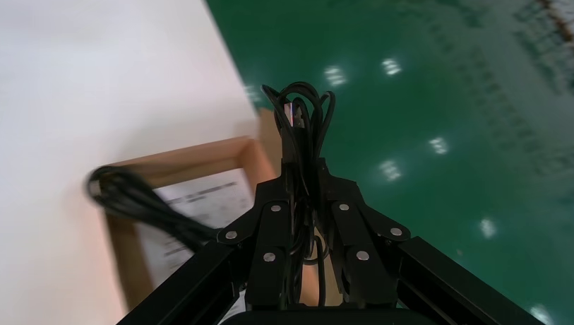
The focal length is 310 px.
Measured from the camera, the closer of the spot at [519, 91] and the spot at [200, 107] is the spot at [200, 107].
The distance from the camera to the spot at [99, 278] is 30.3 cm.
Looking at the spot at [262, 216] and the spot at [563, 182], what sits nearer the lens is the spot at [262, 216].
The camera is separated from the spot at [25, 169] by 30.2 cm.
